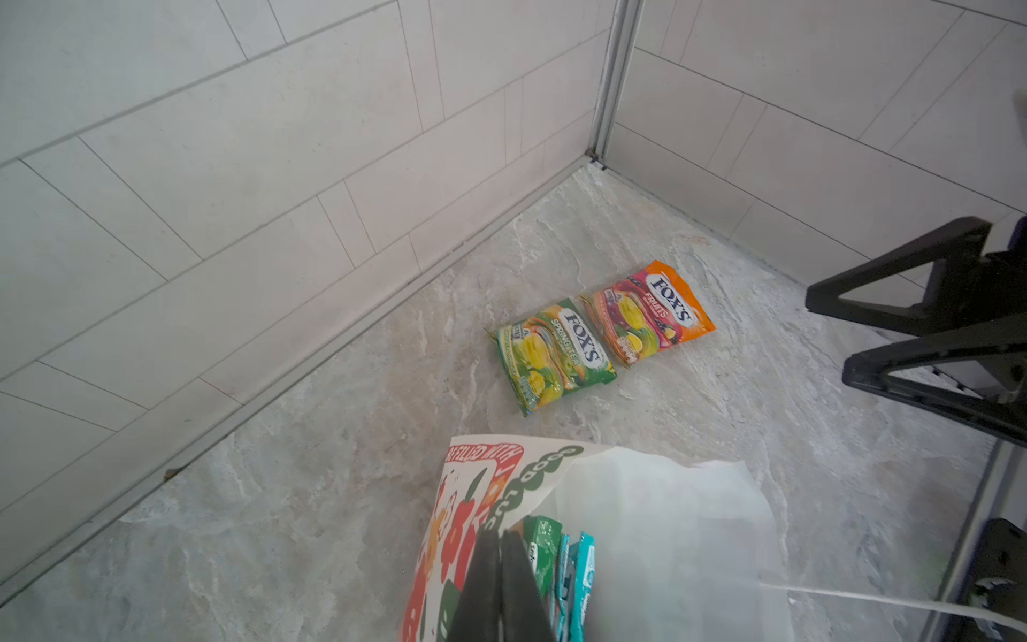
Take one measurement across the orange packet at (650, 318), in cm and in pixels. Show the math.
Actual size ~ 11.7 cm
Edges: (629, 276), (665, 348)
Size in the image = sqrt((665 - 629)**2 + (348 - 276)**2) = 80 px
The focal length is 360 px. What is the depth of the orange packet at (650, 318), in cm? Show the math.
Depth = focal length * actual size / size in the image = 360 * 11.7 / 80 = 52.6 cm
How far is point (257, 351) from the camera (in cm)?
49.8
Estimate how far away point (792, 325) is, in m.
0.54
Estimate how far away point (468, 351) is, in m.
0.54
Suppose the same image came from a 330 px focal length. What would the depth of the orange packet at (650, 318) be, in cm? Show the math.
Depth = focal length * actual size / size in the image = 330 * 11.7 / 80 = 48.3 cm
